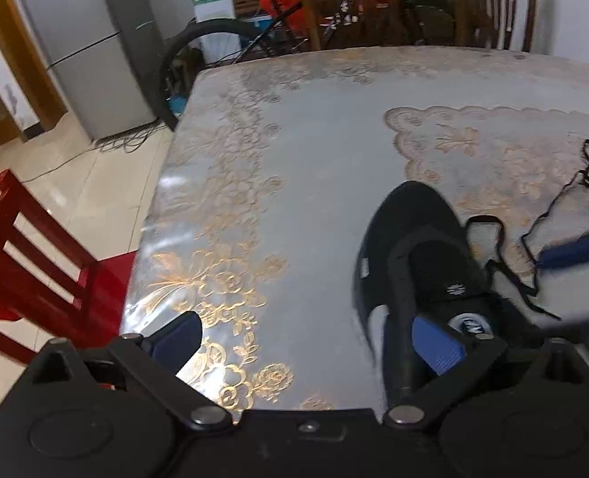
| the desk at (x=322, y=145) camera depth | 42.7 cm |
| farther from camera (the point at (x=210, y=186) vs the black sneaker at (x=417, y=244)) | The point at (x=210, y=186) |
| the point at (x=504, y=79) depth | 48.5 cm |
